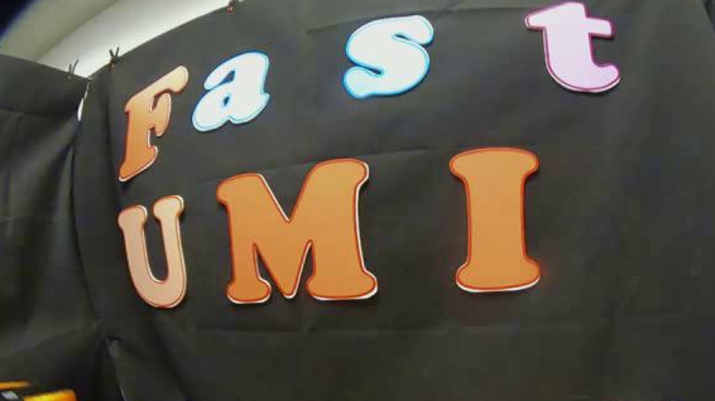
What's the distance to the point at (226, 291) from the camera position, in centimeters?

~88.1 cm

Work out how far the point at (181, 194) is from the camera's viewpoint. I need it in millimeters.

~949 mm

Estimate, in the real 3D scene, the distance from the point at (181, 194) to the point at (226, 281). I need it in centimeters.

~27.6 cm

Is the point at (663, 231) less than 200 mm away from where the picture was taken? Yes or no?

No

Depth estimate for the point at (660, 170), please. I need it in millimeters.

~614 mm

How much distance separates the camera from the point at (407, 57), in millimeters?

~797 mm

